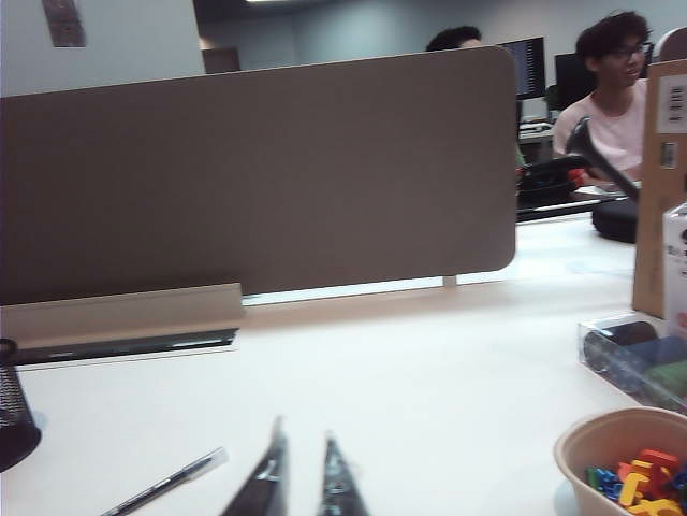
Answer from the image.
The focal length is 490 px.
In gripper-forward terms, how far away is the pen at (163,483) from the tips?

It's 0.174 metres.

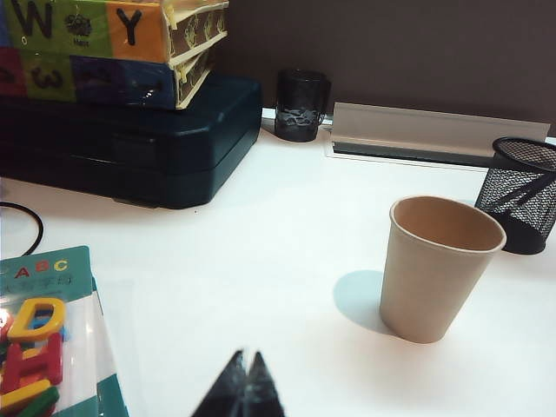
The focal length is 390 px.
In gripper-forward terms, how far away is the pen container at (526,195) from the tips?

It's 0.286 metres.

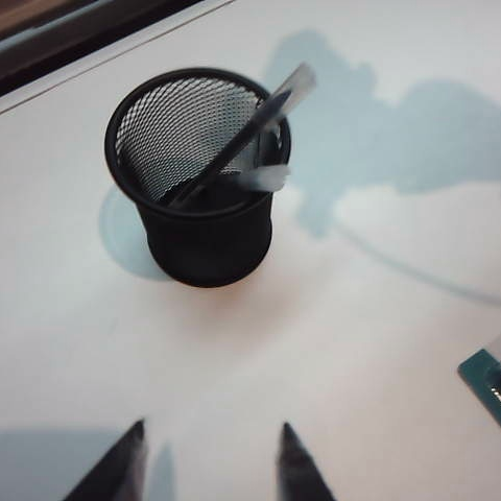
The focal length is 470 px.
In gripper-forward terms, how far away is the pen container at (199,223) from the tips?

It's 0.136 metres.

